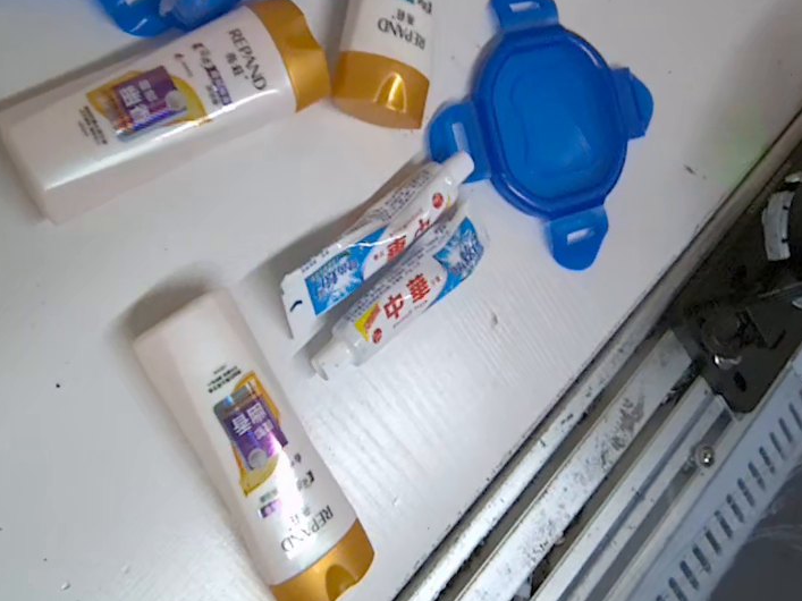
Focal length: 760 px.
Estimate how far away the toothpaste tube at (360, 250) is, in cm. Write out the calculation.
True size ~ 10.2 cm
Edges: (286, 314), (469, 158)
Size in the image = sqrt((469 - 286)**2 + (314 - 158)**2) = 240 px
Distance = focal length * true size / size in the image = 760 * 10.2 / 240 = 32.3 cm
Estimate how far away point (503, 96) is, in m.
0.342
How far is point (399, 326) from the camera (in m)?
0.313
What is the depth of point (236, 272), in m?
0.299
